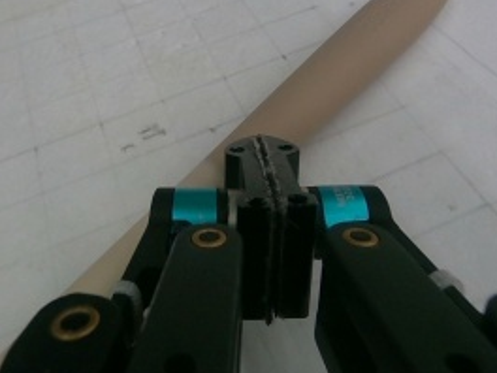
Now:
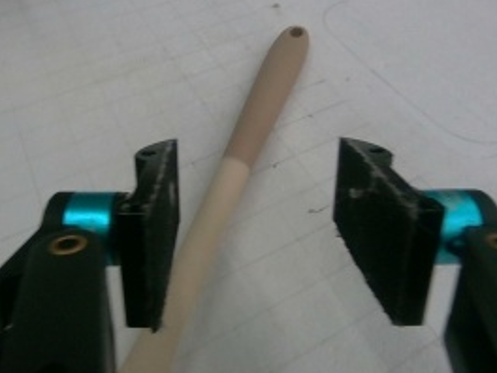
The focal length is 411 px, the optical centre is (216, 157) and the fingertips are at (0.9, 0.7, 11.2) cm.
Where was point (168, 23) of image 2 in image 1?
out of view
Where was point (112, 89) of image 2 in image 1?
[29, 26]
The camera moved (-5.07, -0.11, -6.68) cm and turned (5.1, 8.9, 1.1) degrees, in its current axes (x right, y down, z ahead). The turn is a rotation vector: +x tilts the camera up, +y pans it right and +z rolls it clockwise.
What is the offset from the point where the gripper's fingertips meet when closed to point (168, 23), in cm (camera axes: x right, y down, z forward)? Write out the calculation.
In image 1: out of view, so can't triangulate
Depth by eye ≈ 27.6 cm
Right of the camera = (x − centre x) × depth ÷ focal length = (168 − 216) × 27.6 ÷ 411 = -3.2 cm
Down from the camera = (y − centre y) × depth ÷ focal length = (23 − 157) × 27.6 ÷ 411 = -9.0 cm
From the fingertips = (right, down, depth) − fingertips = (-3.2, -9.0, 27.6) − (0.9, 0.7, 11.2) = (-4.1, -9.7, 16.4) cm
Is that point where the fingertips would close? no
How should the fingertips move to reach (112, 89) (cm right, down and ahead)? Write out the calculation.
In image 1: (29, 26)
Lens distortion: small
Corrected for the turn = (29, 26) rotated by (-5.1, -8.9, -1.1) degrees = (-51, 60)
Disparity in x = -51 − 112 = -163 px
Pixels from centre = -51 − 216 = -267 px
Depth = (focal length × move right − pixels from centre × move ahead) ÷ disparity = (411 × (-5.07) − (-267) × (-6.68)) ÷ (-163) = (-2083.77 − 1783.56) ÷ (-163) = -3867.33 ÷ (-163) = 23.7 cm
Right of the camera = (x − centre x) × depth ÷ focal length = (112 − 216) × 23.7 ÷ 411 = -6.0 cm
Down from the camera = (y − centre y) × depth ÷ focal length = (89 − 157) × 23.7 ÷ 411 = -3.9 cm
From the fingertips = (right, down, depth) − fingertips = (-6.0, -3.9, 23.7) − (0.9, 0.7, 11.2) = (-6.9, -4.6, 12.5) cm
Is that point where the fingertips would close? no
